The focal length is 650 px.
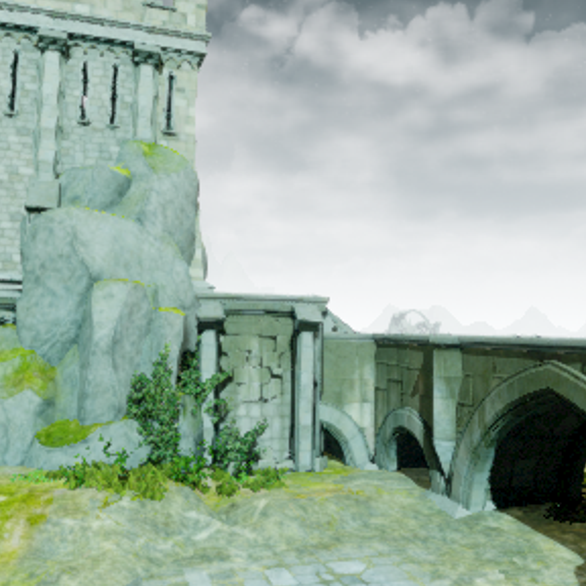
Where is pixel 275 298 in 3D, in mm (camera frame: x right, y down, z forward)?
(-594, 137, 22896)

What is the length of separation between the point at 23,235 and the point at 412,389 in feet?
44.7

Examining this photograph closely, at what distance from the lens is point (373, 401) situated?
2452 cm

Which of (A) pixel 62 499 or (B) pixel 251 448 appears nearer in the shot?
(A) pixel 62 499

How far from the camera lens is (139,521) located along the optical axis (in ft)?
51.1

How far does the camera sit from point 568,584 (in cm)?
1350

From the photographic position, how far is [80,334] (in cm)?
1973

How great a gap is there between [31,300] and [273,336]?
8.06 metres

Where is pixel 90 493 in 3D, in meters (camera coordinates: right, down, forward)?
(-4.87, 4.80, 15.99)

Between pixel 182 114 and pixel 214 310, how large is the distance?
7179 millimetres

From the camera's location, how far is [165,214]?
2148cm

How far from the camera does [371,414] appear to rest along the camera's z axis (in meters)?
24.5

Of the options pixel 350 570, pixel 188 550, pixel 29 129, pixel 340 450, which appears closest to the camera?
pixel 350 570

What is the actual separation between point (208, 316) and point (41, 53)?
10440mm

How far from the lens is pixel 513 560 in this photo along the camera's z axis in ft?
49.1

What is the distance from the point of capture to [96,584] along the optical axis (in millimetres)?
12845

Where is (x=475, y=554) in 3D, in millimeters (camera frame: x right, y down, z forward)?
(4229, 6025, 15335)

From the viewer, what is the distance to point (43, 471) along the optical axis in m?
18.1

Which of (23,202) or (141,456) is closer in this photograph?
(141,456)

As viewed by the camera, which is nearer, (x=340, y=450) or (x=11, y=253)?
(x=11, y=253)

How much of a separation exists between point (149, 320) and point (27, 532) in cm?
715

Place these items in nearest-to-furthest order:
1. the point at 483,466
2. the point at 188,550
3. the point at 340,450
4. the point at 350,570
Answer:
the point at 350,570 → the point at 188,550 → the point at 483,466 → the point at 340,450

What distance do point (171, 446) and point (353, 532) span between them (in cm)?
602
